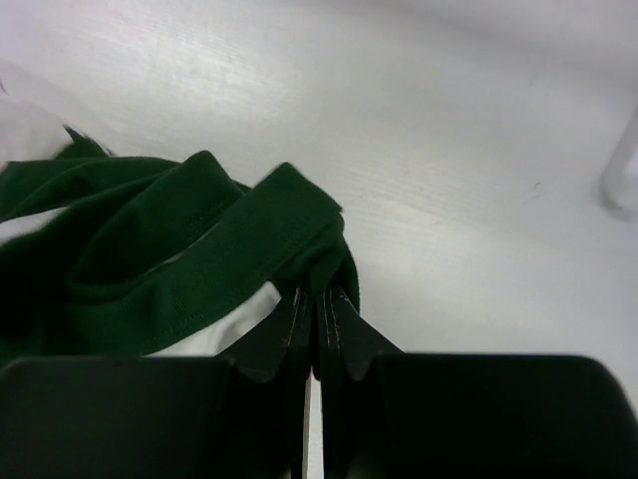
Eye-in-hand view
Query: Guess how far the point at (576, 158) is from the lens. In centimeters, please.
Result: That's 29.9 cm.
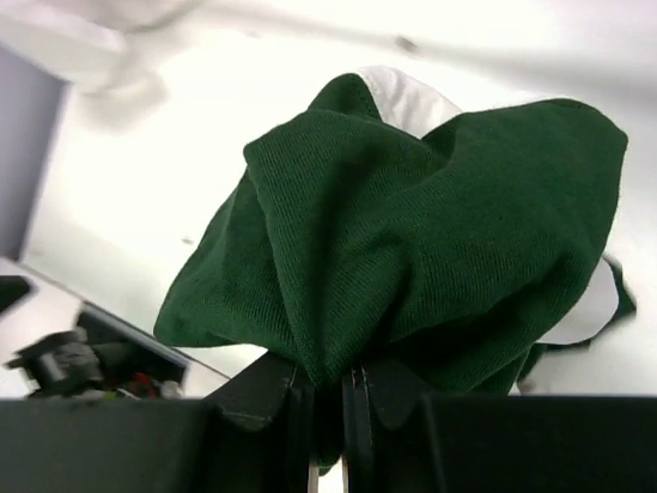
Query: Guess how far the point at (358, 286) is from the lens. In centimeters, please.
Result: That's 9.8 cm.
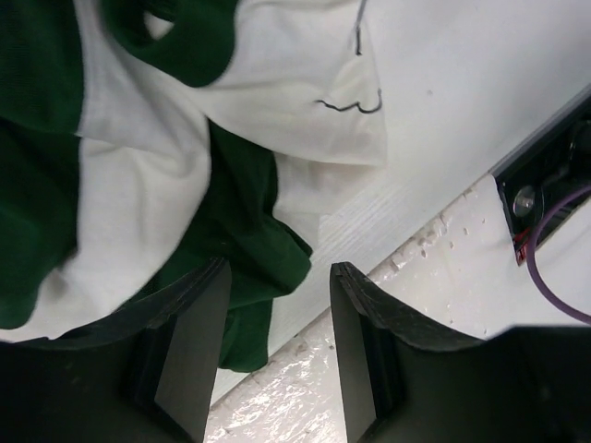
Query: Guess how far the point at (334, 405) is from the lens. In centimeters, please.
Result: That's 32.5 cm.
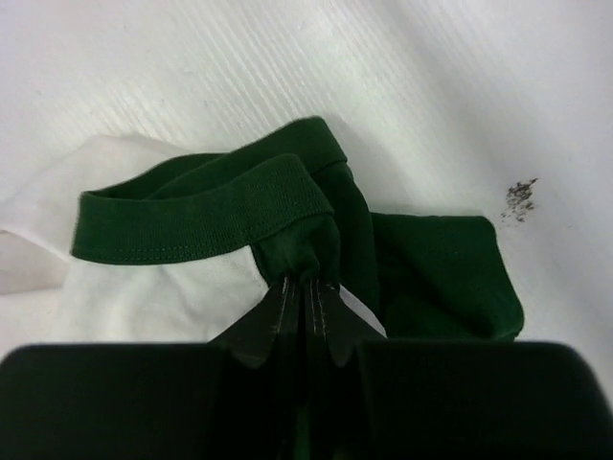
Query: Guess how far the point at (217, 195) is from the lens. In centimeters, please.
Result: That's 14.5 cm.
